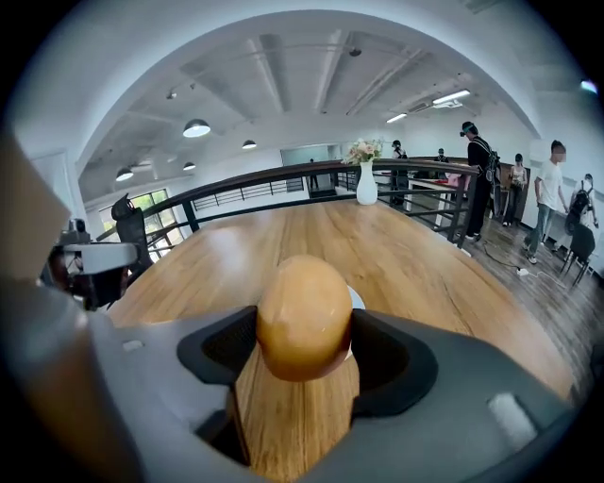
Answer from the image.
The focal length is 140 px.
(1) what is distance of the black railing at (284, 189) to the camera
I need it in centimeters. Round it.
Solution: 621 centimetres.
(2) Kindly provide the distance between the black railing at (284, 189) and the food at (306, 316). I need it in centimeters. Round it.
Solution: 659 centimetres.
(3) Using depth, how far is the surface at (240, 314) from the plate at (356, 298) in centimeters? Round it.
Solution: 19 centimetres.
(4) What's the distance to the surface at (375, 211) from the camera position in centimeters? Round it.
Solution: 56 centimetres.
(5) How far off is the surface at (218, 117) from whoever took this picture in centimeters? Round it.
Solution: 378 centimetres.
(6) Is the plate at (356, 298) less than 9.4 centimetres out from the lens? Write 1 for yes and 0 for no.
Solution: 0
(7) Tell me the distance from the camera to the food at (306, 316). I need it in centimeters. Round it.
Solution: 7 centimetres.
